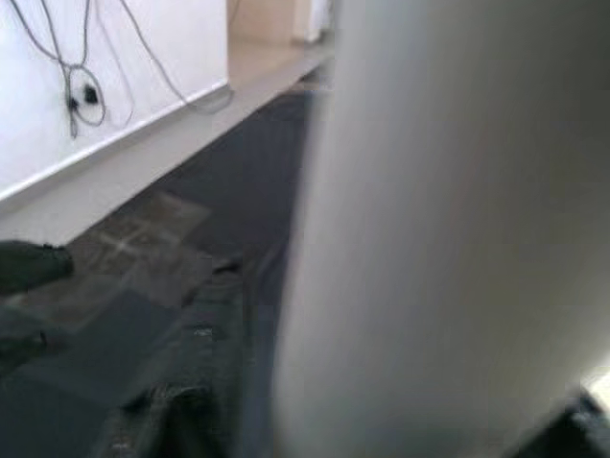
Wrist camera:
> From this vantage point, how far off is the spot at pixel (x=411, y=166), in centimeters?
4.0 cm
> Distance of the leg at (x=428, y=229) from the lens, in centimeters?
4.2 cm
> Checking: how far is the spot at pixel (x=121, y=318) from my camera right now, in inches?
9.0 in
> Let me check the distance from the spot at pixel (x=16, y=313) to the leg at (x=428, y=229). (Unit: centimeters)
25.4 cm
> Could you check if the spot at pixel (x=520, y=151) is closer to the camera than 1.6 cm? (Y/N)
N
